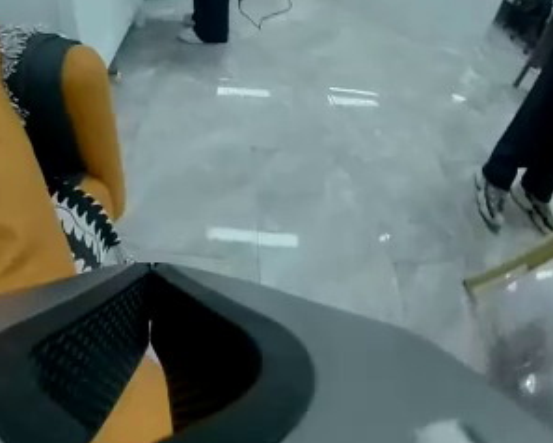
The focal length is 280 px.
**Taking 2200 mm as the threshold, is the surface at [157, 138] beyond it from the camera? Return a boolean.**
false

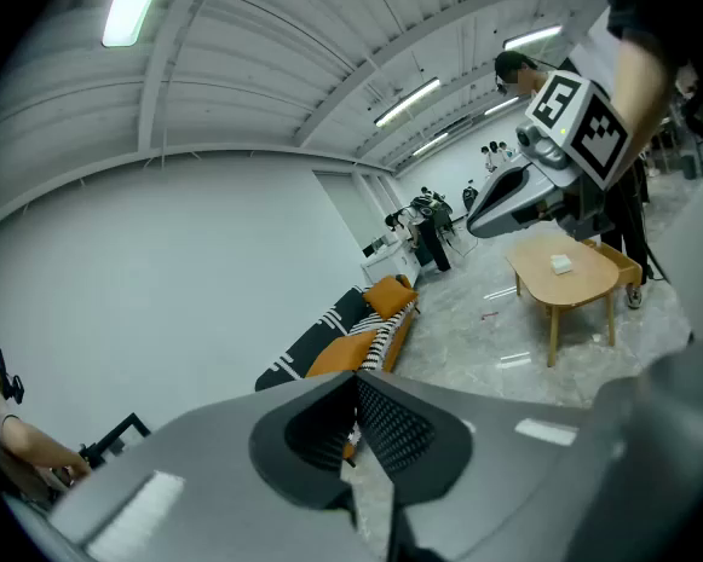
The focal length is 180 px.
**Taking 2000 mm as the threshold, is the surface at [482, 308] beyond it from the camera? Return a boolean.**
false

